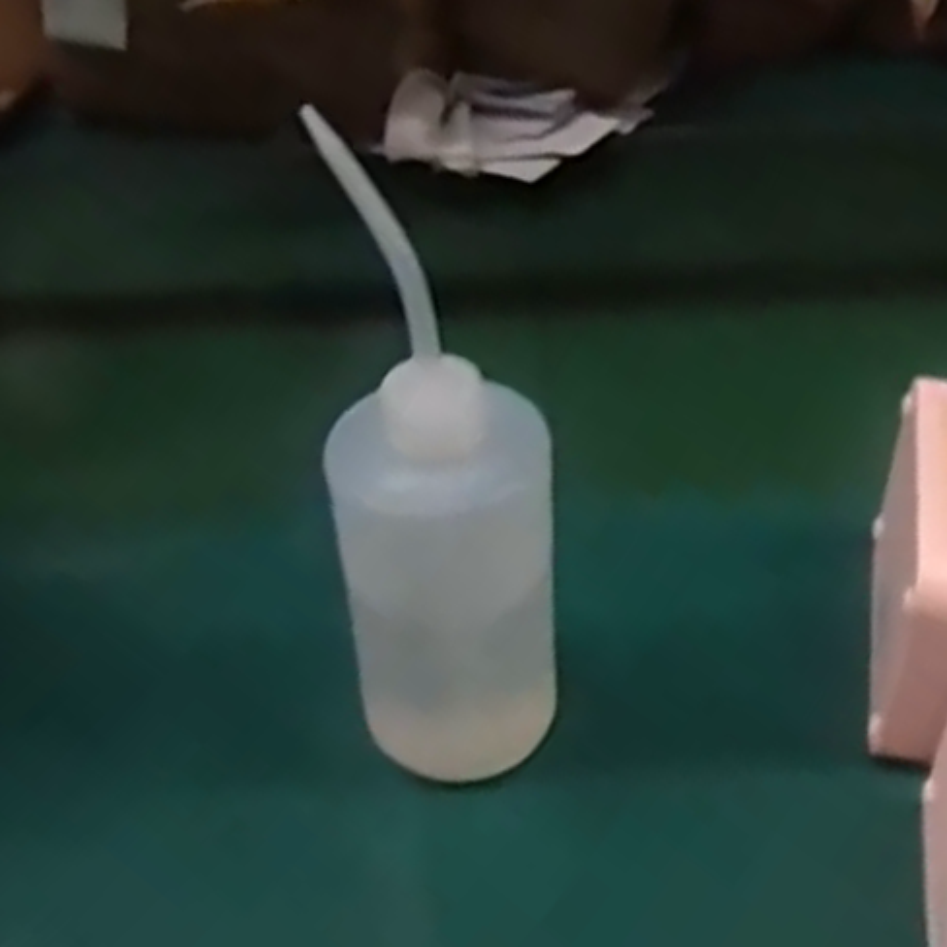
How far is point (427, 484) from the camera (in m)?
0.428
